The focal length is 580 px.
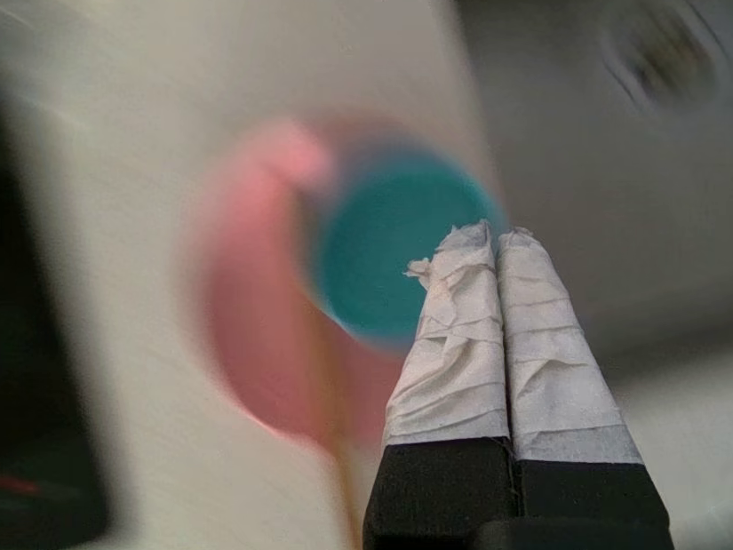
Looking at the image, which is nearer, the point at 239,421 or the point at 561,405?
the point at 561,405

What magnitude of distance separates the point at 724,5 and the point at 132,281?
2.095 feet

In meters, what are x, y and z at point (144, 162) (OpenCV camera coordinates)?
(-0.132, -0.068, 0.365)

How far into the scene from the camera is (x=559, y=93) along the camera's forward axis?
1.930 feet

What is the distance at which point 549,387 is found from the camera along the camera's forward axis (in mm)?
87

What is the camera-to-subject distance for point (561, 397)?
0.278ft

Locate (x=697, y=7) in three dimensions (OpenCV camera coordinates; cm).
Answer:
(35.5, -28.8, 58.3)

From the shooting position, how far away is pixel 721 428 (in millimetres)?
343

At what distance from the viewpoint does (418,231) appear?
34.7 cm

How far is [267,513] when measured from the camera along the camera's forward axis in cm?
33.9

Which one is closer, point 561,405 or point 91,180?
point 561,405

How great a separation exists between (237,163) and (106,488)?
20.0cm

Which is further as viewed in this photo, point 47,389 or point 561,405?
point 47,389

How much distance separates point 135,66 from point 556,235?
40.2 cm

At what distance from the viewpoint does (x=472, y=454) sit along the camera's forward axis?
77 millimetres

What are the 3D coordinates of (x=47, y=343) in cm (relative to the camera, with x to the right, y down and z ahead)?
(-17.9, 3.9, 34.9)

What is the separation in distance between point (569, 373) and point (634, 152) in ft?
1.861

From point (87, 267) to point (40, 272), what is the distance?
0.025m

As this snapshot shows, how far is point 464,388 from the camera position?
0.087 m

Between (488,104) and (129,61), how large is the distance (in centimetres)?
34.9

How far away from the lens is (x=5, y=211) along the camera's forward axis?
1.170ft
